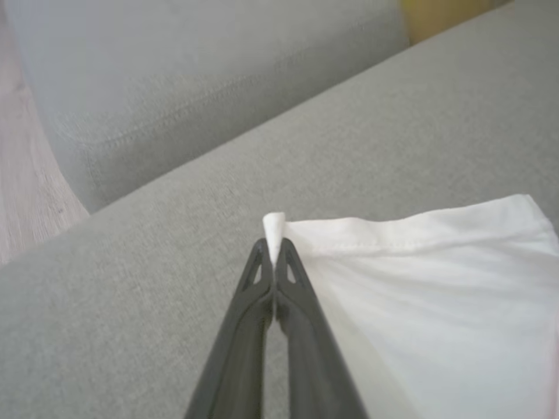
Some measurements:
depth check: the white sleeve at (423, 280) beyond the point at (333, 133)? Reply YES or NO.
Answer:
NO.
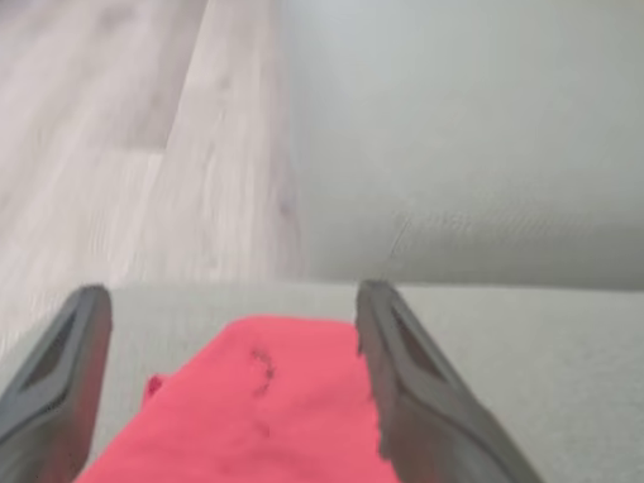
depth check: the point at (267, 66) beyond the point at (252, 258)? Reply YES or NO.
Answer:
YES.
